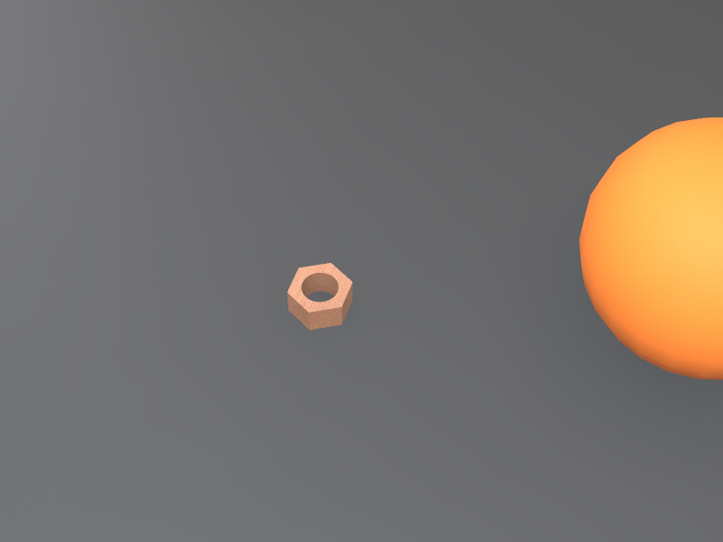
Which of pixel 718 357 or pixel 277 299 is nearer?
pixel 718 357

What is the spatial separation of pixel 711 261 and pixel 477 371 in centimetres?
8.8

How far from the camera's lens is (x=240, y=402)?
0.360 metres

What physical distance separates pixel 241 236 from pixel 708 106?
194 millimetres

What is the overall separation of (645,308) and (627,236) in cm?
2.2

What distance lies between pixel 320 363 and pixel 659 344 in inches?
4.26

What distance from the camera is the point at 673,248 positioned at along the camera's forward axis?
0.318m

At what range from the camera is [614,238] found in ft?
1.090

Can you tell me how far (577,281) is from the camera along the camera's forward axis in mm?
392

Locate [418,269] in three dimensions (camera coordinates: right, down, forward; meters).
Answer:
(0.020, 0.000, 0.395)

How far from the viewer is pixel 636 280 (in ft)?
1.071

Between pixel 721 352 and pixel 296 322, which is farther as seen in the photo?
pixel 296 322

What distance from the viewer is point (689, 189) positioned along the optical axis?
320 millimetres

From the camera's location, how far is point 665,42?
473 millimetres

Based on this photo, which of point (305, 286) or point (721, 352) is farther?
point (305, 286)

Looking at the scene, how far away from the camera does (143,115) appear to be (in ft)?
1.454

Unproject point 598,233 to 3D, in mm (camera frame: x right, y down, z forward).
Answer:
(71, -11, 339)

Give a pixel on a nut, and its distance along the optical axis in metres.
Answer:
(317, 283), 0.385 metres
